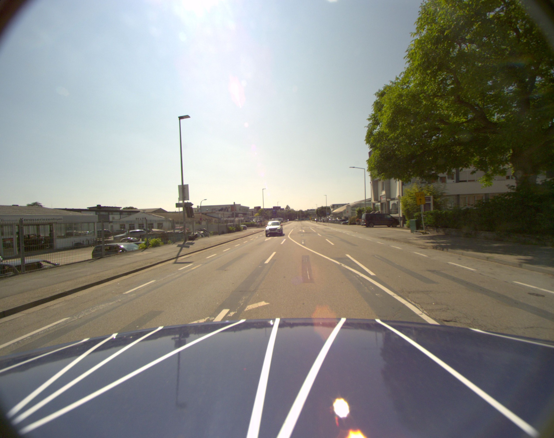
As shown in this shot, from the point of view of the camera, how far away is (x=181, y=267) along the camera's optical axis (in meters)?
7.74

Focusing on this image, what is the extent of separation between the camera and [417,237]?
13329 mm

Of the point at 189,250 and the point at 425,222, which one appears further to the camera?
the point at 425,222

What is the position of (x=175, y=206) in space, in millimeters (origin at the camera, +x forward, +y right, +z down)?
(14504, -7652, -1094)

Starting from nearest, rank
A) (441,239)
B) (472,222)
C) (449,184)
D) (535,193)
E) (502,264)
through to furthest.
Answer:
1. (502,264)
2. (535,193)
3. (472,222)
4. (441,239)
5. (449,184)

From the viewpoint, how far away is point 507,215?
28.4 ft

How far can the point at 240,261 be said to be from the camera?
26.4ft

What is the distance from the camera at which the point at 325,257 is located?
8080mm

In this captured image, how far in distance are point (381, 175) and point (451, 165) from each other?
140 inches

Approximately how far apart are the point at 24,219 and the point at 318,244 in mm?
33913

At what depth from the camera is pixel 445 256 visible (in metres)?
8.21

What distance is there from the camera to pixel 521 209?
8.71 m

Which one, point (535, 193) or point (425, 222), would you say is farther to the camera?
point (425, 222)

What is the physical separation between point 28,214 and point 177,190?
25.0 meters

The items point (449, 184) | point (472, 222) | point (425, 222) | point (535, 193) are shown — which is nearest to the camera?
point (535, 193)

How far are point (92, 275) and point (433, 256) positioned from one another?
12637mm

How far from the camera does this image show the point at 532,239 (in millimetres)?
7821

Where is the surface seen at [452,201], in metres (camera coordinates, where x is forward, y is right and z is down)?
(23.66, 21.22, -2.38)

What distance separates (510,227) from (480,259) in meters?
3.67

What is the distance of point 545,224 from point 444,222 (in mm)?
5014

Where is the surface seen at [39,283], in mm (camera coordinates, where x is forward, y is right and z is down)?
(5581, -6859, 1793)

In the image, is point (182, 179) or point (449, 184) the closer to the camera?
point (182, 179)

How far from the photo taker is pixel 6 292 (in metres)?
4.93
